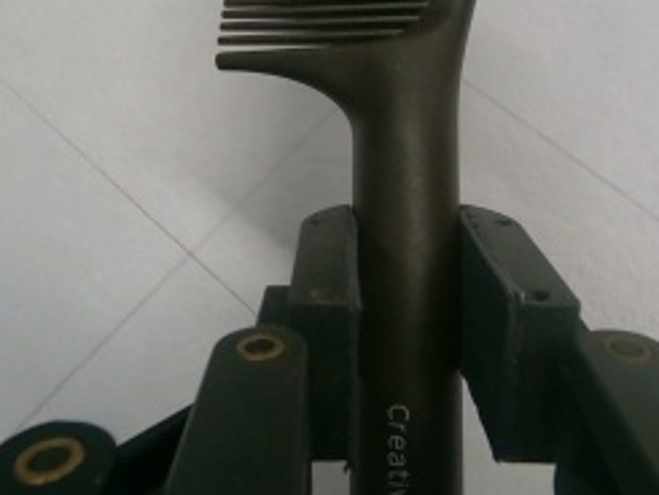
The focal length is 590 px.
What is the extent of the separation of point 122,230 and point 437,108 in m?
0.110

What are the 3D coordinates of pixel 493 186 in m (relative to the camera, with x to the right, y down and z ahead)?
(0.047, -0.017, 0.165)

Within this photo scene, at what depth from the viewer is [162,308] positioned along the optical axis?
161 mm

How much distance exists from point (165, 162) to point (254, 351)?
11.5cm

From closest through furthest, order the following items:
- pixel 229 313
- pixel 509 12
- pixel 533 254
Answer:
pixel 533 254 → pixel 229 313 → pixel 509 12

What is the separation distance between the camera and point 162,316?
0.161 meters

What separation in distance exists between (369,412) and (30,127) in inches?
5.79

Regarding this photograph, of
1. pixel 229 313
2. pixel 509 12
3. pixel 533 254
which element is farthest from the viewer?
pixel 509 12

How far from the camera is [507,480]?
144 millimetres

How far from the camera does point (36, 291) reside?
6.48 inches

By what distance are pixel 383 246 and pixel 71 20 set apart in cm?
15.4

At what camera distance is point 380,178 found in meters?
0.090

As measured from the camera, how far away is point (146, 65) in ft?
0.599

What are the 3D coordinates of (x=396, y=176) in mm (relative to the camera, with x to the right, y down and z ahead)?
(10, -11, 89)

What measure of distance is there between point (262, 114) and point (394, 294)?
104mm

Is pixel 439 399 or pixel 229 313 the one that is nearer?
pixel 439 399

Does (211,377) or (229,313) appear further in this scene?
(229,313)

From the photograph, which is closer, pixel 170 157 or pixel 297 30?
pixel 297 30

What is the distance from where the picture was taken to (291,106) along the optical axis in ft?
0.577

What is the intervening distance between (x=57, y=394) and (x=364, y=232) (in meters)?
0.108

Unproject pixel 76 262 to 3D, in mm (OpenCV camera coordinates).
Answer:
(-71, 4, 166)

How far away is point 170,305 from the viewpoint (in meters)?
0.161

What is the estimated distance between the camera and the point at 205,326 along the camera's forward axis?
15.9 centimetres
